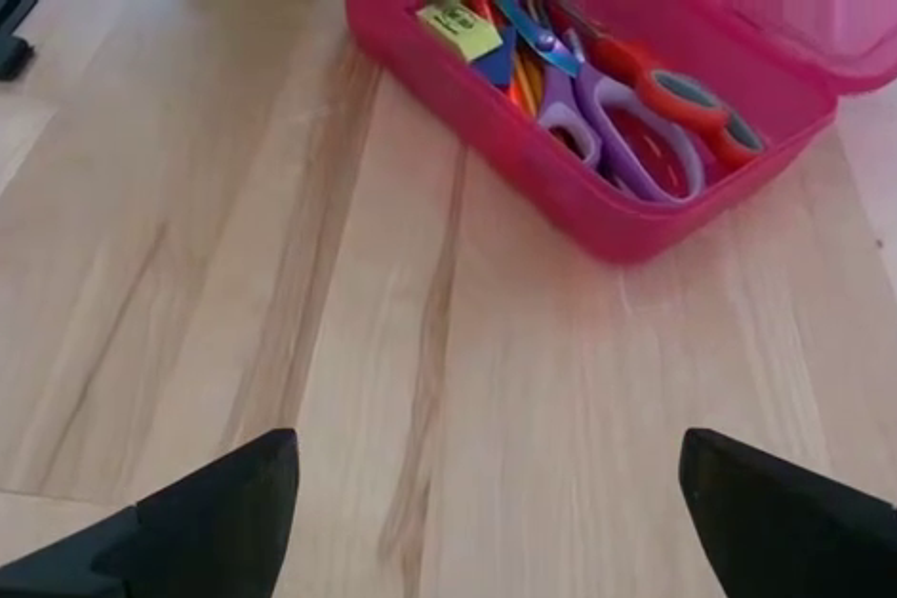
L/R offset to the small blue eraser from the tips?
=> Right: 0.023m.
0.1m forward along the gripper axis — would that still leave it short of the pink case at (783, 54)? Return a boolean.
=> True
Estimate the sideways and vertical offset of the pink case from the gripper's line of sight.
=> Right: 0.151m; up: 0.081m.
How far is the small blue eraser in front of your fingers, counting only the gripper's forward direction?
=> 0.221m.
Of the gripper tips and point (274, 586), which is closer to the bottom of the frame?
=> Point (274, 586).
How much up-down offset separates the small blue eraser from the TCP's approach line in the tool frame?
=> Up: 0.076m.
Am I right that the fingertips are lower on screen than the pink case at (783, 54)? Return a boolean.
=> True.
